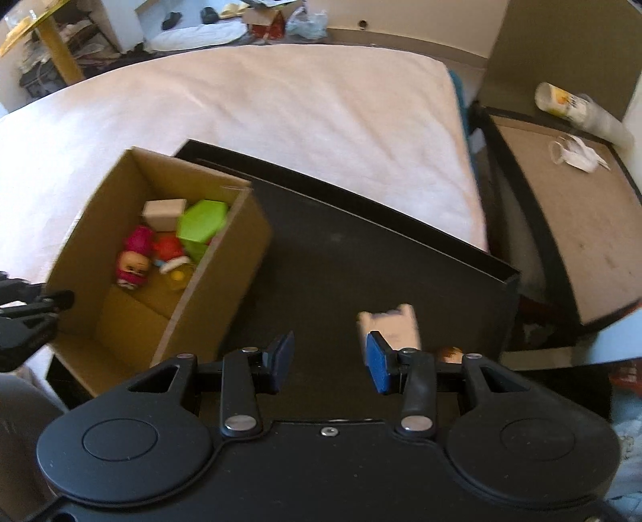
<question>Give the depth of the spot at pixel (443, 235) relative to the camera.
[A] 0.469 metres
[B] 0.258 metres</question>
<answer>B</answer>
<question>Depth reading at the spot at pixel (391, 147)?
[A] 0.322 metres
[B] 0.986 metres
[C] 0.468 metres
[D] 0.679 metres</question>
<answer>A</answer>
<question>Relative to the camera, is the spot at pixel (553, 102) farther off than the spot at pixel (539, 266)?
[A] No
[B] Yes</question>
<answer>B</answer>
